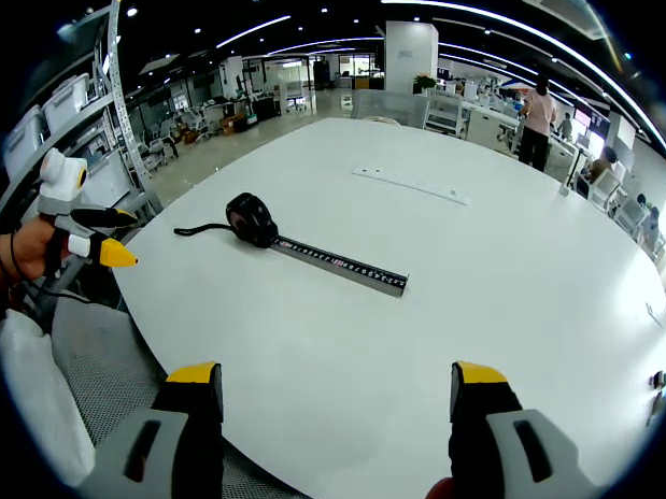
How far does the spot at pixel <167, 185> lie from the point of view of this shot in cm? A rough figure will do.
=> Approximately 264 centimetres.
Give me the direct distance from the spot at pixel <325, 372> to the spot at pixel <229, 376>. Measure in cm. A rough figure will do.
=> Approximately 12 centimetres.
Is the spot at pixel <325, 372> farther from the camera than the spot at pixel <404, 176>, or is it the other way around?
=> The spot at pixel <404, 176>.
